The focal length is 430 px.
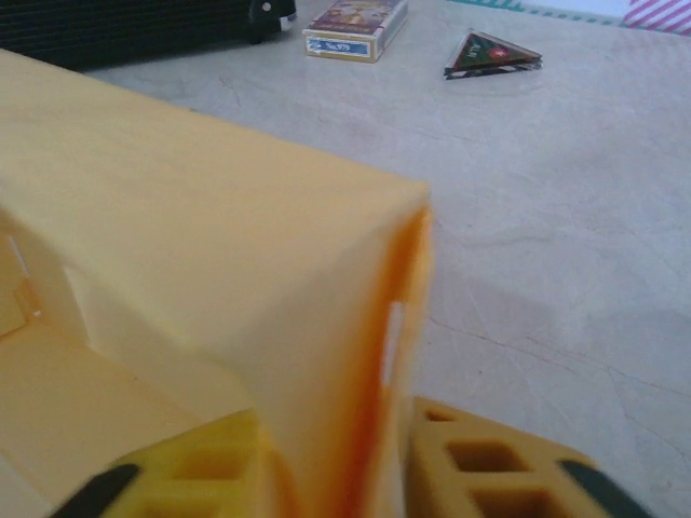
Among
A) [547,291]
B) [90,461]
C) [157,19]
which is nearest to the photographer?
[90,461]

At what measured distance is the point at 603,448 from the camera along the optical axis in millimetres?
137

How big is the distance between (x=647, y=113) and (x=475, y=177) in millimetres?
125

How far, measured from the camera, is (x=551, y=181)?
22.2 cm

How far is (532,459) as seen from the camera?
0.063 m

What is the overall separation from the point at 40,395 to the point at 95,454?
0.037 metres

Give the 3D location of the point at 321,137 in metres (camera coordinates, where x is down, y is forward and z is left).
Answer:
(-0.076, 0.262, 0.012)

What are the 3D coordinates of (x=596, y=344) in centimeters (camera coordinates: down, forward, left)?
(3.2, 16.1, -9.8)

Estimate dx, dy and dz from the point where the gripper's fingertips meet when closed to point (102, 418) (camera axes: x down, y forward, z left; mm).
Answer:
(23, 61, 89)

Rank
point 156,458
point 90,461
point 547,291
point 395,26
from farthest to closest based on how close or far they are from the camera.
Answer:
point 395,26, point 547,291, point 90,461, point 156,458

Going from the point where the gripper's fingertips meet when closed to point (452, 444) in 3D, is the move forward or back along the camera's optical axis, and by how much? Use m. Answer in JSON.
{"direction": "back", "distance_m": 0.023}

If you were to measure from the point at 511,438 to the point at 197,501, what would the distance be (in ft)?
0.163

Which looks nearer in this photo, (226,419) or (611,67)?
(226,419)

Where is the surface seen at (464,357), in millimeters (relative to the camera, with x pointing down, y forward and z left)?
(37, 161, -47)

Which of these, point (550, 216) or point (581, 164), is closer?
point (550, 216)

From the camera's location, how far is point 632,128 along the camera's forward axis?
0.810ft

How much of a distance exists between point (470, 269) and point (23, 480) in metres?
0.185

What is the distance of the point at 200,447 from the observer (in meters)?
0.071

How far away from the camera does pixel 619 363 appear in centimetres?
15.5

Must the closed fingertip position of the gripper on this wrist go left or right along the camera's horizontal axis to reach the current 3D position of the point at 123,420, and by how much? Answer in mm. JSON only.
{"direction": "left", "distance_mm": 80}

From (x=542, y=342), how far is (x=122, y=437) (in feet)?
0.522

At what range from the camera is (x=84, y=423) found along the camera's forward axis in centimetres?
15.3

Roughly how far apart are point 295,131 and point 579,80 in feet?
0.643

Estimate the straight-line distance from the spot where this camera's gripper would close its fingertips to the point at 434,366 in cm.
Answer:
7.6

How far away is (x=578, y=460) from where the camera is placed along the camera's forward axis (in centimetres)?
6.3

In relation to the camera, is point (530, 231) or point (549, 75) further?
point (549, 75)

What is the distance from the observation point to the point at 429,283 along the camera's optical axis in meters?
0.182
